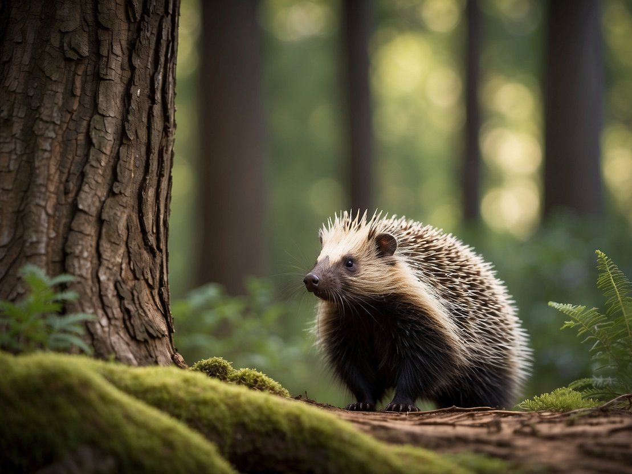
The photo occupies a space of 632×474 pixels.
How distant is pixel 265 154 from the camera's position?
12991 millimetres

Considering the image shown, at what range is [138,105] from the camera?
434 centimetres

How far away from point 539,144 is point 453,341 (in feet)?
73.9

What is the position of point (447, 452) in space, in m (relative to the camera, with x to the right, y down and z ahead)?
(0.72, 1.19, 3.34)

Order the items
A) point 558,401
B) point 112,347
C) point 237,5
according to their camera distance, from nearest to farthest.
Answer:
point 112,347 → point 558,401 → point 237,5

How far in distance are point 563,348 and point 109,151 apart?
850 centimetres

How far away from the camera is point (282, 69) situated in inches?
929

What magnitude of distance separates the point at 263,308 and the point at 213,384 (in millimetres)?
5614

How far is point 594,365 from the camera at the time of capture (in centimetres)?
745

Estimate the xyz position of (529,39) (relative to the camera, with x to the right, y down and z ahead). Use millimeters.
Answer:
(7390, -6848, 20880)

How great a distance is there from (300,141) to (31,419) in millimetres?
23016

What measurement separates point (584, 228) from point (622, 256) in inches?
38.4

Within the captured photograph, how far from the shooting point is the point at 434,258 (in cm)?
637

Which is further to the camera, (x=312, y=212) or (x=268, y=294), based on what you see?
(x=312, y=212)

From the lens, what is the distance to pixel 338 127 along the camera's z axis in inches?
862

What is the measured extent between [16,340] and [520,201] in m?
32.4

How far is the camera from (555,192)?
1550 cm

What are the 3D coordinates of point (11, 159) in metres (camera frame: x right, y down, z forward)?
(-1.95, -0.50, 3.93)

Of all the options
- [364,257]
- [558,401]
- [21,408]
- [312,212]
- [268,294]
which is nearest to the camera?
[21,408]

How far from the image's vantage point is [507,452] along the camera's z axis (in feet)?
10.7

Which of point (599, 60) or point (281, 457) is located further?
point (599, 60)

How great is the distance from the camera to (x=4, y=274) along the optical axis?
3706 millimetres

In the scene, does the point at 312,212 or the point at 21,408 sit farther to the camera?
the point at 312,212
